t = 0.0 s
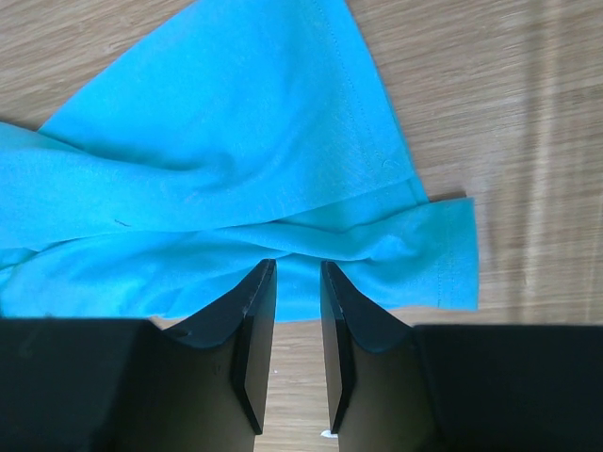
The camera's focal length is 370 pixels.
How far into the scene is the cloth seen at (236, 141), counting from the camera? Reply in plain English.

The depth is 212 millimeters.

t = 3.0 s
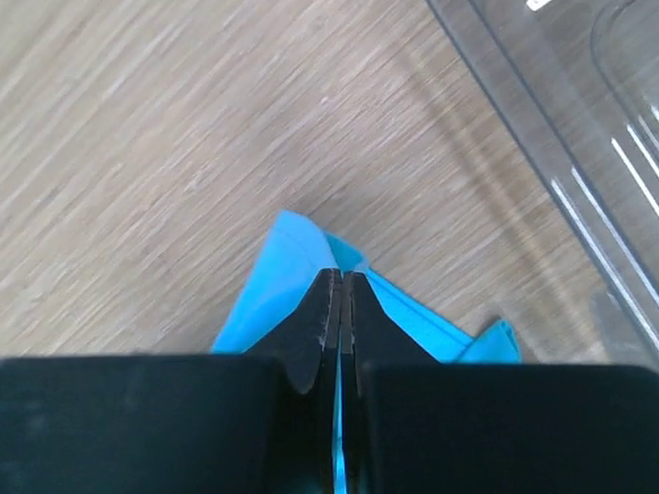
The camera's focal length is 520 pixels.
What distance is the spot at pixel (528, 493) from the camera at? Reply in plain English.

Somewhere near 30 millimeters.

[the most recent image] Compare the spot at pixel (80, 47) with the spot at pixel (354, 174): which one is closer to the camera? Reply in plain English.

The nearer one is the spot at pixel (354, 174).

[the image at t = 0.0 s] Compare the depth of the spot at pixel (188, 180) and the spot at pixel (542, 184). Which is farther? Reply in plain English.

That's the spot at pixel (188, 180).

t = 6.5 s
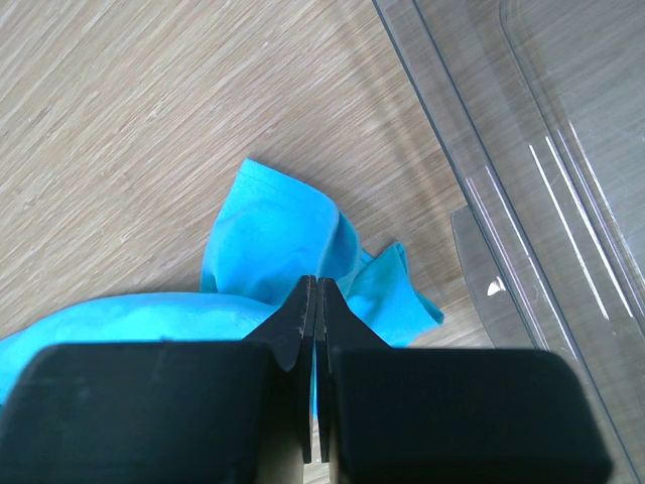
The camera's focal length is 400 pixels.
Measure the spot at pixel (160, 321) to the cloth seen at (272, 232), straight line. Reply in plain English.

I'd say 106 millimeters.

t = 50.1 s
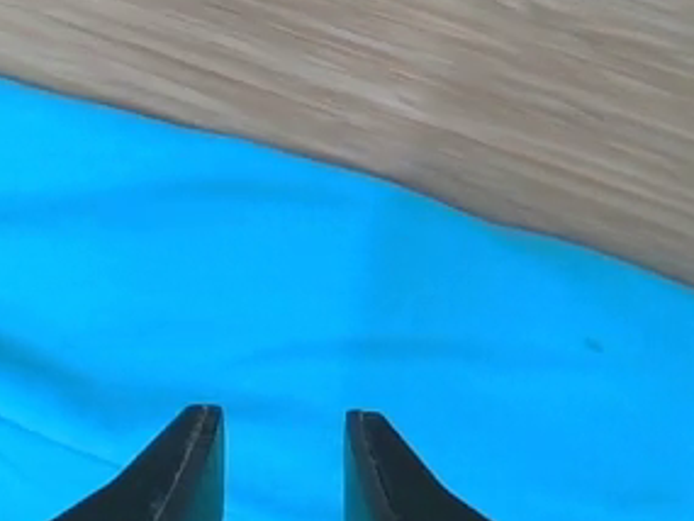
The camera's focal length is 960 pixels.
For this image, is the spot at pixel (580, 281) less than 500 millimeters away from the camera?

Yes.

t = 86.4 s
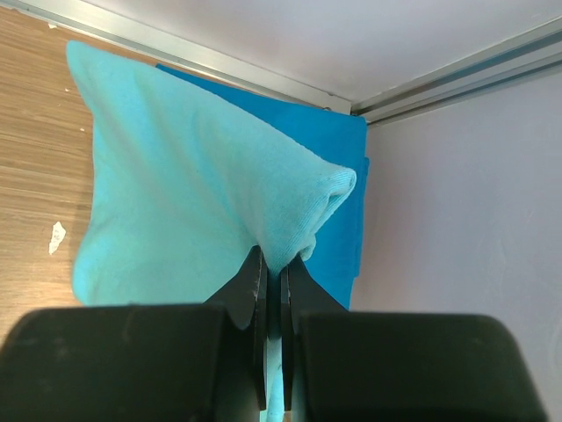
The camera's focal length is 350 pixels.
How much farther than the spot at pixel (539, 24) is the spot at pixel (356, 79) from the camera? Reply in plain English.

I'd say 135 millimeters.

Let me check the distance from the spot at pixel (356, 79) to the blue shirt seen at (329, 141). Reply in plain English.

Roughly 103 millimeters.

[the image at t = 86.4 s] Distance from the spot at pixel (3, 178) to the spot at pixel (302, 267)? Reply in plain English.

About 306 millimeters.

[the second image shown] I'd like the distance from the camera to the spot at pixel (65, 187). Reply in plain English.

It's roughly 369 millimeters from the lens.

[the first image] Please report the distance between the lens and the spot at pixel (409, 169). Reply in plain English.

Around 195 millimeters.

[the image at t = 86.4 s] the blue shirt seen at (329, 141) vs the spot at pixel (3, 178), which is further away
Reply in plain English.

The blue shirt seen at (329, 141), I'd say.

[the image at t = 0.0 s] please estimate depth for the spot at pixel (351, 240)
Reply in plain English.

It's 202 millimeters away.

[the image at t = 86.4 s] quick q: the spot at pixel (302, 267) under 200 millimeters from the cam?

Yes.

